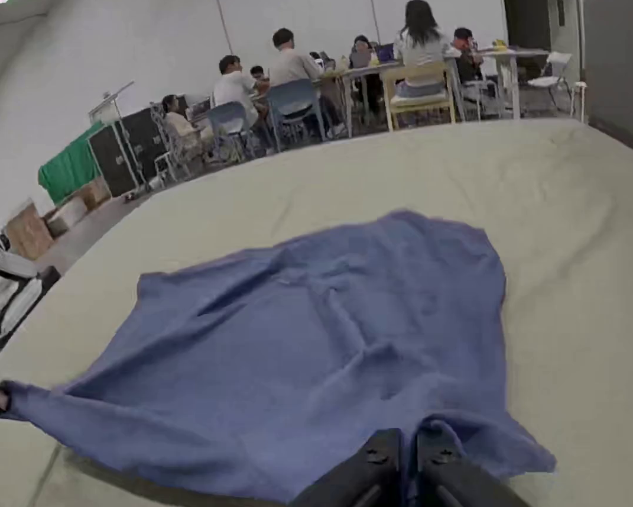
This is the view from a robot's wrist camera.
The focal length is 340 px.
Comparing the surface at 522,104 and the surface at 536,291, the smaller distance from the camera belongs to the surface at 536,291.
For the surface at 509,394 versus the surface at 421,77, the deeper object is the surface at 421,77.
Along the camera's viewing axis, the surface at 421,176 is seven hundred forty-one millimetres out.
